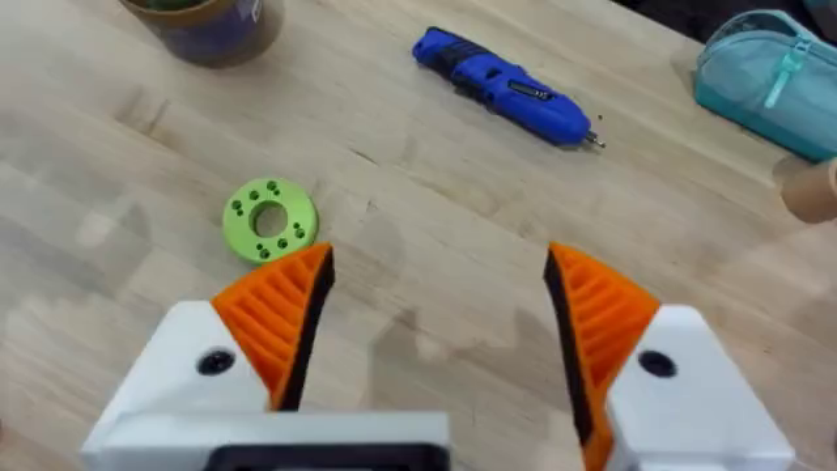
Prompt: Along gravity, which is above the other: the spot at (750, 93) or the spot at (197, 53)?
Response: the spot at (750, 93)

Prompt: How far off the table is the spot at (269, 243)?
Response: 16 millimeters

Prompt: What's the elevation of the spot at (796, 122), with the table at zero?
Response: 48 millimeters

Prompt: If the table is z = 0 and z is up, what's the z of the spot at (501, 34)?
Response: 0 millimeters

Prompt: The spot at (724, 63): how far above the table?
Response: 63 millimeters

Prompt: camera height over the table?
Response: 488 millimeters

